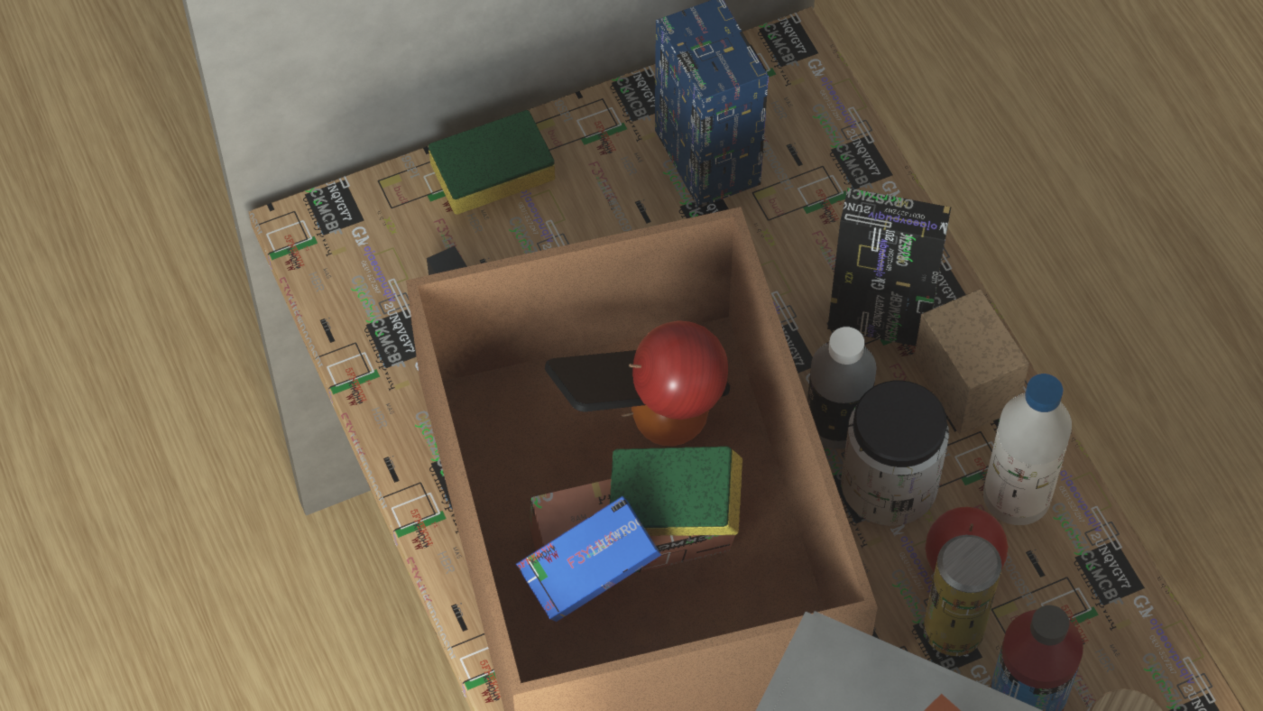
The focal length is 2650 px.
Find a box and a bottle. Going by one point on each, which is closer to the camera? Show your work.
Box: at (710, 101), depth ≈ 238.6 cm
Bottle: at (1039, 659), depth ≈ 215.6 cm
Depths: 215.6 < 238.6
Closer: bottle
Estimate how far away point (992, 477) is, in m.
2.319
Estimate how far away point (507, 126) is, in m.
2.538
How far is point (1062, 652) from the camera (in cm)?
215.6
